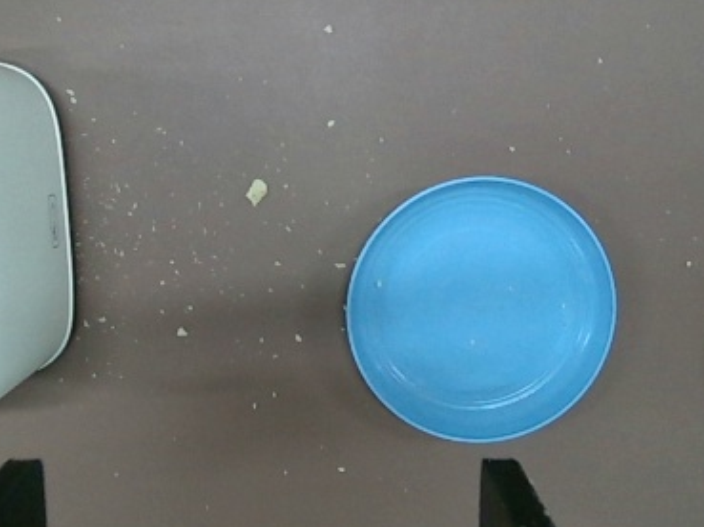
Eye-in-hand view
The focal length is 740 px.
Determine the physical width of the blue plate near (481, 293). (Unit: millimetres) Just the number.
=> 196
